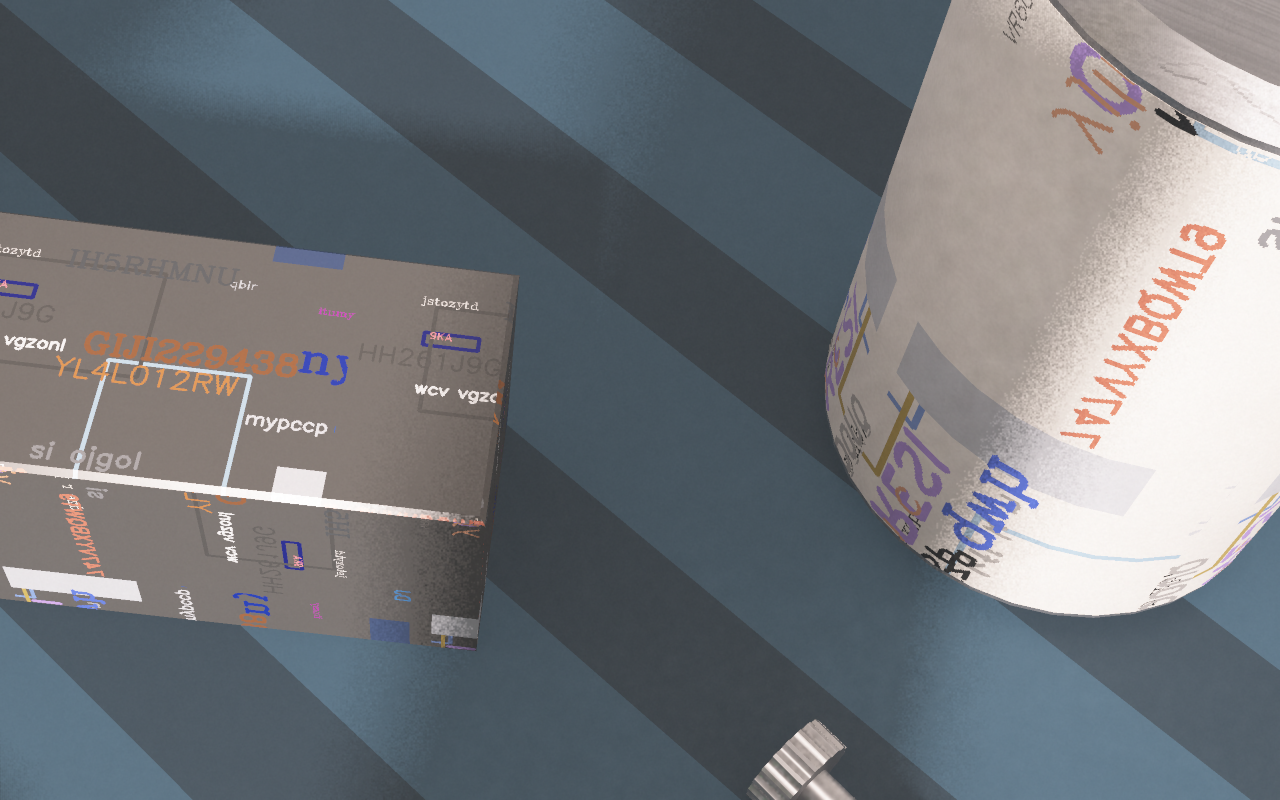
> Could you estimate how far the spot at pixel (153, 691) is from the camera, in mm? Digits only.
237
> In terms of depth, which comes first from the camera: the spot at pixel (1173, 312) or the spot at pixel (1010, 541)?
spot at pixel (1173, 312)
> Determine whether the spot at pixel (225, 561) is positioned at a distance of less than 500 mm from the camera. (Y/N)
Y.
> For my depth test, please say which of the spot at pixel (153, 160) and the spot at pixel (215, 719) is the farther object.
spot at pixel (153, 160)
